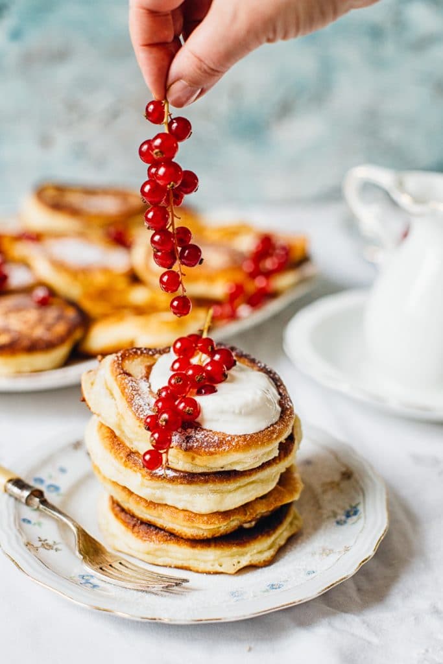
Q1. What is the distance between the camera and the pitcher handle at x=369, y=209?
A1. About 0.776m.

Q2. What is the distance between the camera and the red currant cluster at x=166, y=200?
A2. About 0.501m.

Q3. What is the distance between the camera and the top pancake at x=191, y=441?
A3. About 0.503m.

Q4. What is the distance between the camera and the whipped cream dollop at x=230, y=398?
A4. About 0.515m.

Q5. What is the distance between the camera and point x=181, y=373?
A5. About 0.516m.

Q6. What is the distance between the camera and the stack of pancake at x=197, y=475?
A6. About 0.508m.

